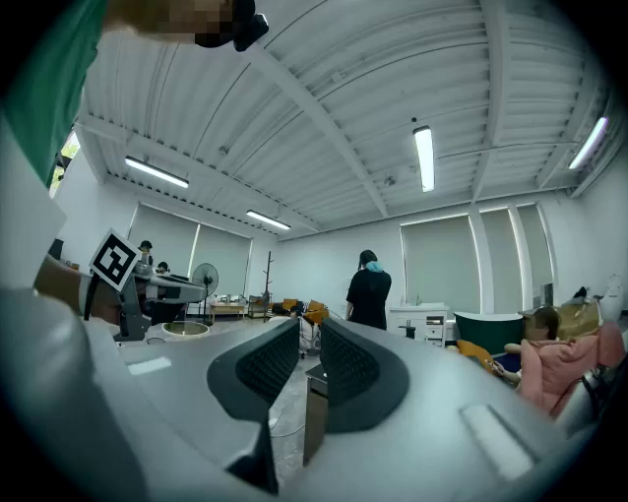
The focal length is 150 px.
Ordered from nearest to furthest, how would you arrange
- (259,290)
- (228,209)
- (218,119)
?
(218,119), (228,209), (259,290)

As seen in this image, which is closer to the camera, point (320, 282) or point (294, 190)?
point (294, 190)

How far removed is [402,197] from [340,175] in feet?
4.49

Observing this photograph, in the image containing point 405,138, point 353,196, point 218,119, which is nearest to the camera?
point 218,119

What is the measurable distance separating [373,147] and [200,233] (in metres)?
4.40

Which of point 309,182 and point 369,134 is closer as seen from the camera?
point 369,134

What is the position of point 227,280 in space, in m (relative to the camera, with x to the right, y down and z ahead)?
(-2.517, 0.866, 3.981)

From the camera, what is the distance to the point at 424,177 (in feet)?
5.26

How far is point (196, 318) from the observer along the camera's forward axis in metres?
2.87

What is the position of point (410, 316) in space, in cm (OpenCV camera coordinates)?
(161.3, 109.6, 214.3)

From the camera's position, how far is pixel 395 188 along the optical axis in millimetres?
2367

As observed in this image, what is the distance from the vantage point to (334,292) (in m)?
3.69

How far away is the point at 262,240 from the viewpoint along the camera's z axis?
4.84 metres

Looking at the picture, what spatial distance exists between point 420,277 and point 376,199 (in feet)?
5.87

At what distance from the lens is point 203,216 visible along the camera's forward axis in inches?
135.09

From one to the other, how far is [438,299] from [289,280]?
390.1 centimetres

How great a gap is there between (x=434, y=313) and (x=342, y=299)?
1887mm

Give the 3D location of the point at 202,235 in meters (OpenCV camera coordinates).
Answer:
(-3.072, -0.403, 3.520)

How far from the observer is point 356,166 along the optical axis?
1773 mm

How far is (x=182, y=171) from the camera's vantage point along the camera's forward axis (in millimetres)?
1930

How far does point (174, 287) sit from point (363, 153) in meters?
2.24

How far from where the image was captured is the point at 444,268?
2.39 metres
